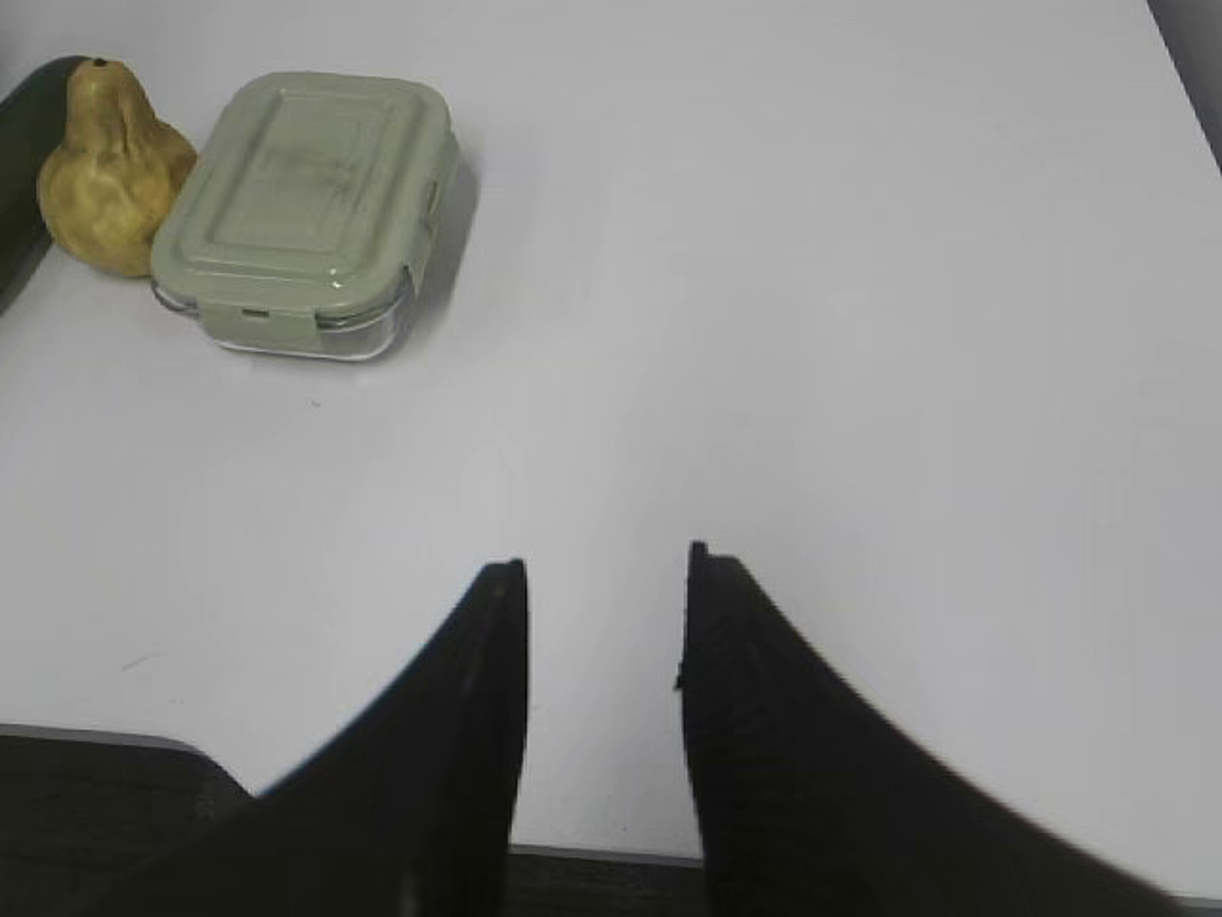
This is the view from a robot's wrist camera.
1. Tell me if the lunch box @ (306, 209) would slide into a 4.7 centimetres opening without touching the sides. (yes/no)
No
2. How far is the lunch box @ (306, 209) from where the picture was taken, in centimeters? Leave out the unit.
38.2
